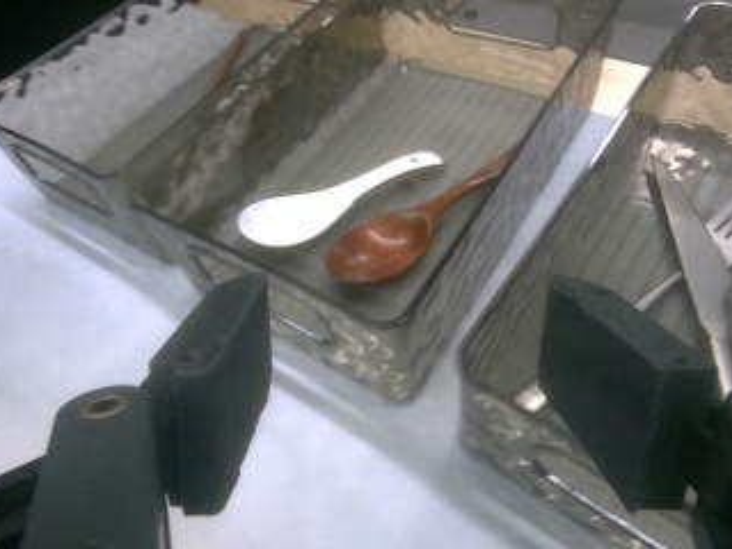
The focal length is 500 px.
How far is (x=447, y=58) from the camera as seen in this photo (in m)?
0.381

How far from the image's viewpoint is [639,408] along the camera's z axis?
0.235 ft

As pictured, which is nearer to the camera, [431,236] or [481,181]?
[431,236]

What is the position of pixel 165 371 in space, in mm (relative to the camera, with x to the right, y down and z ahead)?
(-27, 13, 67)

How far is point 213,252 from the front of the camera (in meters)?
0.218

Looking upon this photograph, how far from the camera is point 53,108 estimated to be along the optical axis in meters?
0.352

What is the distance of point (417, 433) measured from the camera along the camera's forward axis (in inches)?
9.02

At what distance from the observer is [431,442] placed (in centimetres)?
22.6

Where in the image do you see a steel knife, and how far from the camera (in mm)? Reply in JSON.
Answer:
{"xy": [703, 268], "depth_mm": 253}

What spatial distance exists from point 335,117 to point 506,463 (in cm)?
25.8

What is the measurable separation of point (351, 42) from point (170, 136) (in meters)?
0.151

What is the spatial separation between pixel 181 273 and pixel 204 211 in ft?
0.141

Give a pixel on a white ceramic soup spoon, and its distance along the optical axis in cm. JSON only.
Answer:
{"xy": [335, 207], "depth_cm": 29.9}

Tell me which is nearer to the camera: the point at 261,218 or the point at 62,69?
the point at 261,218

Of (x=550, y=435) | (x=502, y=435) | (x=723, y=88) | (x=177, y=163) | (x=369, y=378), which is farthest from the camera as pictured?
(x=723, y=88)

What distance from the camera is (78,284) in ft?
1.023

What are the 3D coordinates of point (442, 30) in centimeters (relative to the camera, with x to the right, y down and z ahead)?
(5.7, -18.1, 36.9)

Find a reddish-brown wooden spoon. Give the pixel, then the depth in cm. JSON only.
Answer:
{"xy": [392, 241], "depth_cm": 26.7}

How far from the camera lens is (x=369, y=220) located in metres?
0.278

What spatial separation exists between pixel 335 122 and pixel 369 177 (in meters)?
0.074
